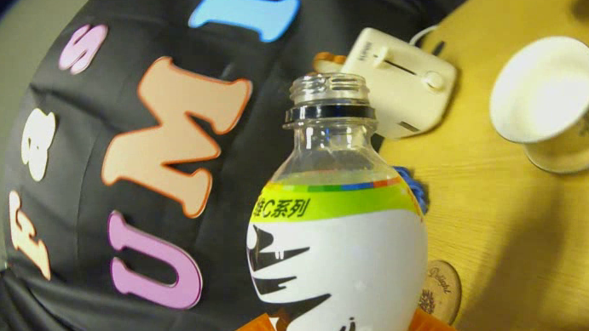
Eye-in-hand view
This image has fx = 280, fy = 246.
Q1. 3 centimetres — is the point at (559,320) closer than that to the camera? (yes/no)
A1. No

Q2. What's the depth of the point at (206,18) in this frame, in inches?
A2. Approximately 24.2 inches

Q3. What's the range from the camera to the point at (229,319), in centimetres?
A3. Approximately 62.2 centimetres

